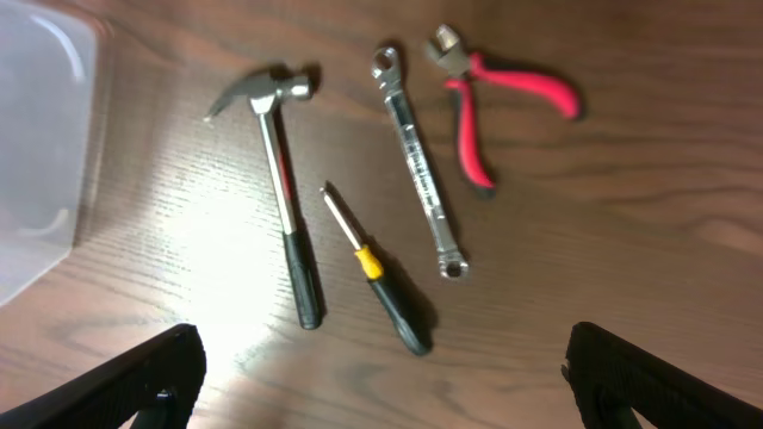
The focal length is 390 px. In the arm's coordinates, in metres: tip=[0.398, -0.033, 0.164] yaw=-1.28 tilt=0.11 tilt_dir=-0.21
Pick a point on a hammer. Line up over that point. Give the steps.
Hammer: at (268, 89)
Where the gripper would land: (365, 180)
Error right in the image ≈ -0.058 m
Error up in the image ≈ 0.058 m
Image right, in the arm's axes = (cos(yaw), sin(yaw)) = (cos(-1.28), sin(-1.28)) = (0.287, -0.958)
Image up, in the arm's axes = (-sin(yaw), cos(yaw)) = (0.958, 0.287)
Move = error right * image right + error up * image up = -0.058 * (0.287, -0.958) + 0.058 * (0.958, 0.287) = (0.039, 0.072) m
Target = tip + move = (0.398, -0.033) + (0.039, 0.072) = (0.437, 0.039) m
Length of the move = sqrt(0.039^2 + 0.072^2) = 0.082 m
Lined up to begin with (within 0.02 m)? 0.082 >= 0.02, so no
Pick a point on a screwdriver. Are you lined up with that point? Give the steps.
Screwdriver: at (398, 308)
Where the gripper would land: (365, 180)
Error right in the image ≈ 0.023 m
Error up in the image ≈ -0.091 m
Image right, in the arm's axes = (cos(yaw), sin(yaw)) = (cos(-1.28), sin(-1.28)) = (0.287, -0.958)
Image up, in the arm's axes = (-sin(yaw), cos(yaw)) = (0.958, 0.287)
Move = error right * image right + error up * image up = 0.023 * (0.287, -0.958) + (-0.091) * (0.958, 0.287) = (-0.081, -0.048) m
Target = tip + move = (0.398, -0.033) + (-0.081, -0.048) = (0.317, -0.081) m
Length of the move = sqrt((-0.081)^2 + (-0.048)^2) = 0.094 m
Lined up (within 0.02 m)? 0.094 >= 0.02, so no
